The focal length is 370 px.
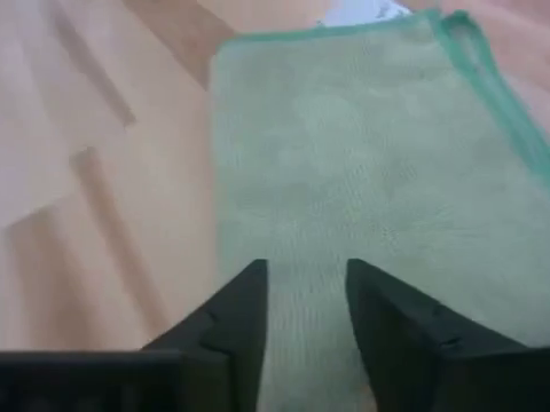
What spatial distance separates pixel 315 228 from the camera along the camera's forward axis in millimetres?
146

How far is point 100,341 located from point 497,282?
149mm

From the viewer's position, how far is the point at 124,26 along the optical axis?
0.286 m

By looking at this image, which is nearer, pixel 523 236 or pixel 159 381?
pixel 159 381

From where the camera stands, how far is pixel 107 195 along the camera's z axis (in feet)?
0.618

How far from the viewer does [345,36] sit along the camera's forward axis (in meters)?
0.195

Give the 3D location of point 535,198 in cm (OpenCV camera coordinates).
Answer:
(10.2, -0.3, 14.5)

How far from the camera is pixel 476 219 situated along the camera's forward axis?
0.466 feet

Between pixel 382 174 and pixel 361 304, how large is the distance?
7.6cm

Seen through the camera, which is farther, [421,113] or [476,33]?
[476,33]

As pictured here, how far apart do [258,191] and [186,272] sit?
0.046 metres

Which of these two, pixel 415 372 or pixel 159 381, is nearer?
pixel 159 381

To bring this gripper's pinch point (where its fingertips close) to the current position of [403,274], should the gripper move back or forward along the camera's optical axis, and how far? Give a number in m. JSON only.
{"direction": "forward", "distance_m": 0.024}

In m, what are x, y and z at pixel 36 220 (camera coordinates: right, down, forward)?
(-0.120, 0.007, 0.186)

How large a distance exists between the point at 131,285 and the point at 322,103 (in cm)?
11.8

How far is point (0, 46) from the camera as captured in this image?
29.9 cm

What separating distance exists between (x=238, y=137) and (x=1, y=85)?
21.0 centimetres

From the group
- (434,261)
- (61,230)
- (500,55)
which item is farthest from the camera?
(500,55)

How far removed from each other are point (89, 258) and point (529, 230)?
0.182 meters

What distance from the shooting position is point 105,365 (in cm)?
3.5

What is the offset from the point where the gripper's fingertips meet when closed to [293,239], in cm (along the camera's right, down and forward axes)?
(-0.2, -0.6, 3.6)

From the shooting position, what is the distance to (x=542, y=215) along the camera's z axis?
0.141 metres

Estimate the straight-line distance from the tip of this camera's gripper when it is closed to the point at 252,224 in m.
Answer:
0.048

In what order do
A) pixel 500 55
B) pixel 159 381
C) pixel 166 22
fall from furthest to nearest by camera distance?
pixel 166 22, pixel 500 55, pixel 159 381

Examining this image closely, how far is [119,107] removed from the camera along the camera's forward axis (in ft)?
0.749

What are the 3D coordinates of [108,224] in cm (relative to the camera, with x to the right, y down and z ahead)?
(-8.0, 0.9, 17.7)

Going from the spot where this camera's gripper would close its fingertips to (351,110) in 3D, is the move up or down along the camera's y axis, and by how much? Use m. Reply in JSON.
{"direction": "up", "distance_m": 0.063}
